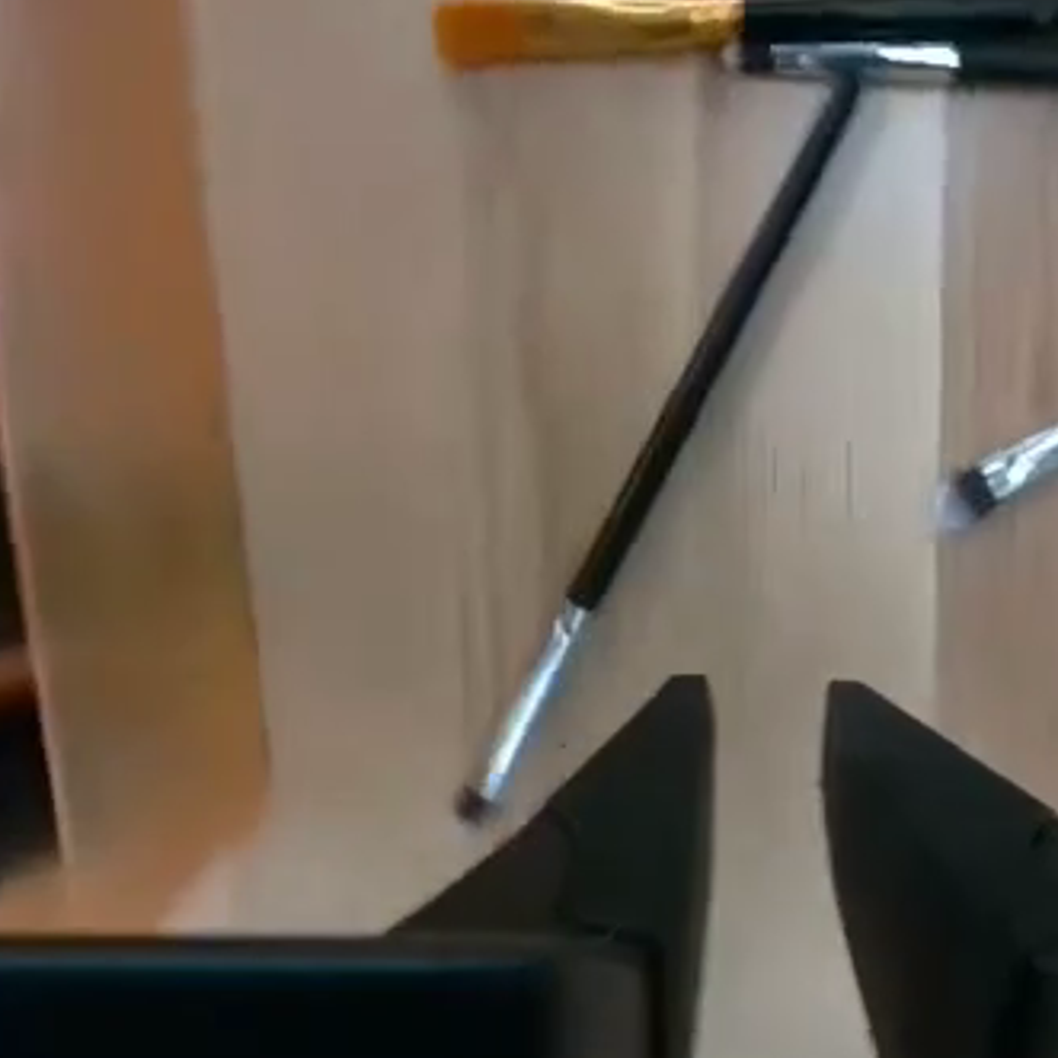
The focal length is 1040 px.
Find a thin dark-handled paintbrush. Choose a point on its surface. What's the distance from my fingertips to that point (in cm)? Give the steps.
Where the fingertips would meet: at (770, 747), depth ≈ 11.0 cm
Thin dark-handled paintbrush: at (621, 525), depth ≈ 18.9 cm
Forward = object depth - fingertip depth = 18.9 - 11.0 = 7.9 cm
Right of the fingertips ≈ -2.0 cm
Down from the fingertips ≈ -2.6 cm
Distance = √(forward² + right² + down²) = √(7.9² + (-2.0)² + (-2.6)²) = 8.6 cm
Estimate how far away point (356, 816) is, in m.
0.199
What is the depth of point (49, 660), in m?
0.132
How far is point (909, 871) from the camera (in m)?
0.075
